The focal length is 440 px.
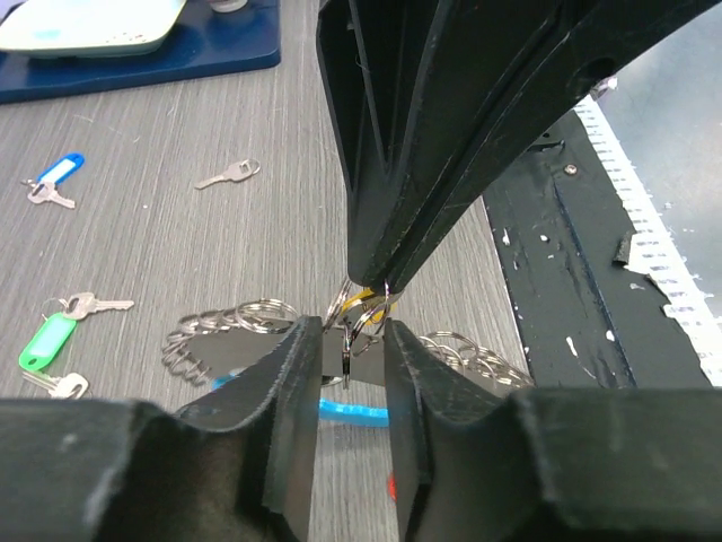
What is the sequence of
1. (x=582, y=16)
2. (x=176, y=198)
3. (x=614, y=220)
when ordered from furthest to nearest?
(x=176, y=198) > (x=614, y=220) > (x=582, y=16)

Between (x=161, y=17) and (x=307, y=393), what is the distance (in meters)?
0.569

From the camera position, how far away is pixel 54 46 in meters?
0.489

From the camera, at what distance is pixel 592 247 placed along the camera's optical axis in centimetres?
32.5

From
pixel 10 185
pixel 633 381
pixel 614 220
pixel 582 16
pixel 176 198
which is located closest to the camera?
pixel 582 16

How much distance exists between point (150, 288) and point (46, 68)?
1.202ft

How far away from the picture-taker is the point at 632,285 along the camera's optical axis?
0.306 metres

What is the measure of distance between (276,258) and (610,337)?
0.797 feet

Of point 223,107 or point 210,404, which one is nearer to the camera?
point 210,404

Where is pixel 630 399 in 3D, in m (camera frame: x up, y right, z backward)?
(-0.010, 0.021, -0.034)

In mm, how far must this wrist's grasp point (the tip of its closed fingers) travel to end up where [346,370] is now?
20

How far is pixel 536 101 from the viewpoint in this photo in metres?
0.090

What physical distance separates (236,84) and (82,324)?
29.2 centimetres

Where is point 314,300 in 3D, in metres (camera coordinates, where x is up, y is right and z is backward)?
(-0.020, -0.035, -0.323)

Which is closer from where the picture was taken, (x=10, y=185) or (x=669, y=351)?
(x=669, y=351)

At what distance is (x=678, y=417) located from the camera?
0.033 m

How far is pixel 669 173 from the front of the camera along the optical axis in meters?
0.360

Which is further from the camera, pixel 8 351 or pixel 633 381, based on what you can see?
pixel 8 351

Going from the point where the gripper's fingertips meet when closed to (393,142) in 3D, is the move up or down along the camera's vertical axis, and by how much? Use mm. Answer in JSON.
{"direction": "up", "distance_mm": 51}

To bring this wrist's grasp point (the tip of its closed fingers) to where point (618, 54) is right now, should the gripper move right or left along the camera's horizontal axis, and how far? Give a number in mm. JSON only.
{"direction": "right", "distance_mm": 52}

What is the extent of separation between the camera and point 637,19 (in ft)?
0.248

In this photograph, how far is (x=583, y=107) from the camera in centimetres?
41.0

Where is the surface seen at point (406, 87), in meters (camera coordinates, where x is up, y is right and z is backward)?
(0.045, 0.011, -0.106)

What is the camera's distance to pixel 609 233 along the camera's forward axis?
0.331 m

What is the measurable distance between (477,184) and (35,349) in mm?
338

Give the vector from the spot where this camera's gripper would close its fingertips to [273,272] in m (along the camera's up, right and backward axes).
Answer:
(0.019, -0.064, -0.189)
